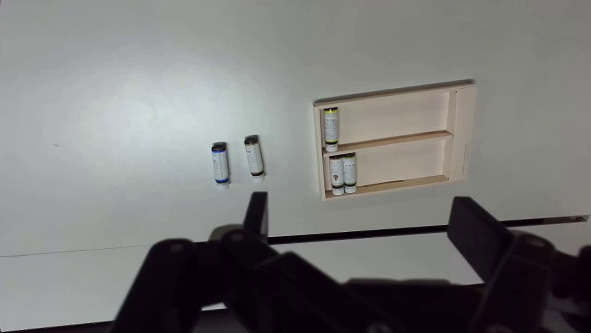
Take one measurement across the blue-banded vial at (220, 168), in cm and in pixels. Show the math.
True size ≈ 7.4 cm
Endpoints: (218, 142), (222, 184)
Apparent size = √((222 − 218)² + (184 − 142)²) = 42 px
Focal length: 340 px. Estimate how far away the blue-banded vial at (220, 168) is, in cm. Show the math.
Depth = focal length × true size ÷ apparent size = 340 × 7.4 ÷ 42 = 59.9 cm
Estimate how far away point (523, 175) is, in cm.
70.6
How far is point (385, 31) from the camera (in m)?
0.554
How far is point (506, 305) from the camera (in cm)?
7.8
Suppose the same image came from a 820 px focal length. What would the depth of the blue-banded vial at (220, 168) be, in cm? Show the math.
Depth = focal length × true size ÷ apparent size = 820 × 7.4 ÷ 42 = 144.5 cm
